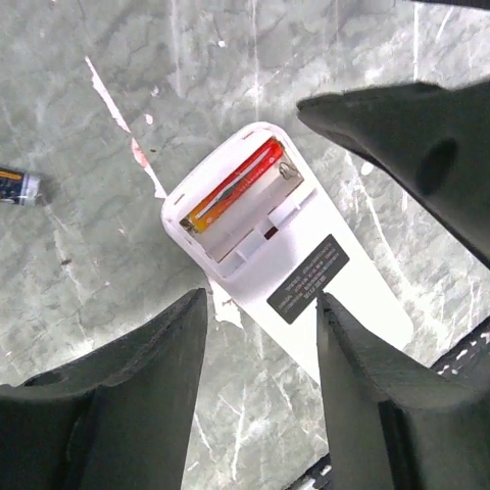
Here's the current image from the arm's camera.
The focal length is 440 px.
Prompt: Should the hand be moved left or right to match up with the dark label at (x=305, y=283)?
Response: right

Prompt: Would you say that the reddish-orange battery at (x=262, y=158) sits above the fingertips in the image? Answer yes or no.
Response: yes

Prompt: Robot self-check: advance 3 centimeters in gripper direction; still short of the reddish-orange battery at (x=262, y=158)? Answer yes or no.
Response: yes

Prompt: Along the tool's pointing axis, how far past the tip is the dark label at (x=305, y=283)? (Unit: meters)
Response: 0.019

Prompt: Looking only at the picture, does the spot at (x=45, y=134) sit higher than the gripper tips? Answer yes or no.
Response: yes

